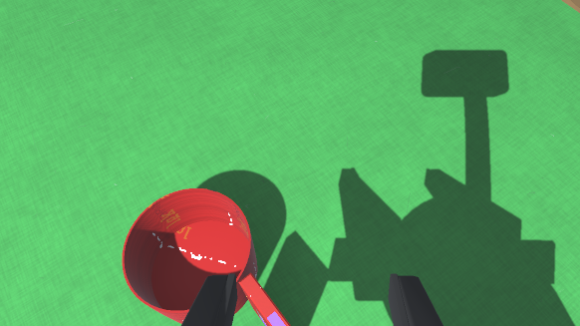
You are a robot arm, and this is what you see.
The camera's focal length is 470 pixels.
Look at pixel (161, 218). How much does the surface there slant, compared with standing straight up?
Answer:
2 degrees
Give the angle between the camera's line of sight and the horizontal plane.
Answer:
61 degrees
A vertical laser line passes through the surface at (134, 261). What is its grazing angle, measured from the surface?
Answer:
2 degrees
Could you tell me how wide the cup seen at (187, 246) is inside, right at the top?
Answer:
6.6 centimeters
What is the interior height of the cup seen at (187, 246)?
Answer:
4.1 centimeters
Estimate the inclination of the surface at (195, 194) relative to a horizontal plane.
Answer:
87 degrees
